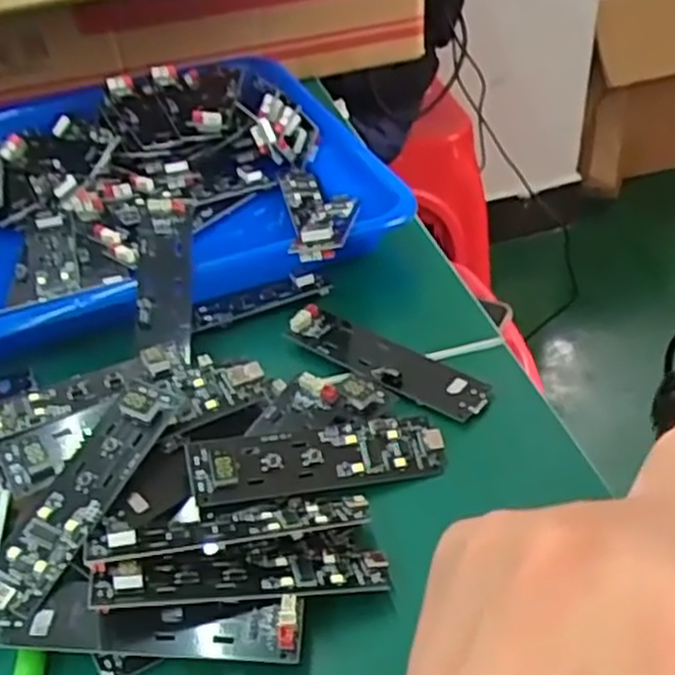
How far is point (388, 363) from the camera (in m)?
0.334
